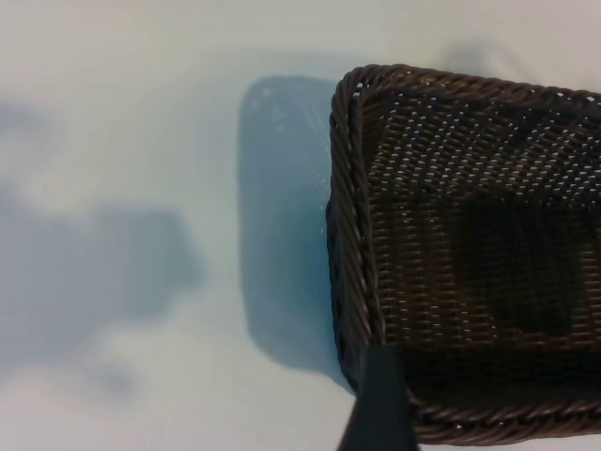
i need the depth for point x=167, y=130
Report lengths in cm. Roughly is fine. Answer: It's 24 cm away.
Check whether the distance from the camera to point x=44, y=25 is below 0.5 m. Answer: yep
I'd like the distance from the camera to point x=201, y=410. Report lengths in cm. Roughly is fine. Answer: Depth: 20 cm.
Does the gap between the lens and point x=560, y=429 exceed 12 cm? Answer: yep
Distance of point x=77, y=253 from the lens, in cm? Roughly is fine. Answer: Approximately 21 cm.
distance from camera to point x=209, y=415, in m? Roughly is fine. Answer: 0.20 m.
